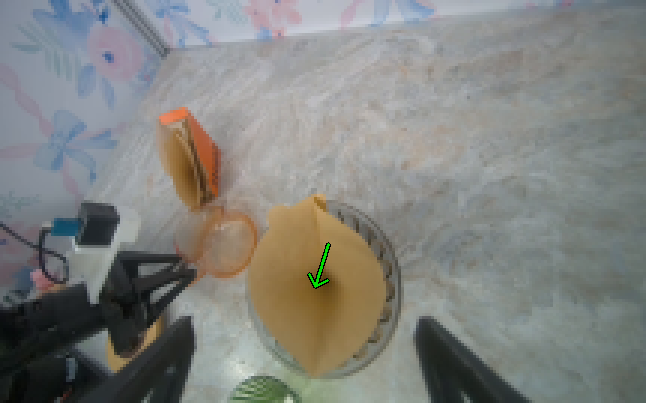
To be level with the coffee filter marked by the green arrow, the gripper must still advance ninety-four millimetres.
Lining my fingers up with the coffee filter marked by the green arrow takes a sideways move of ten millimetres to the right.
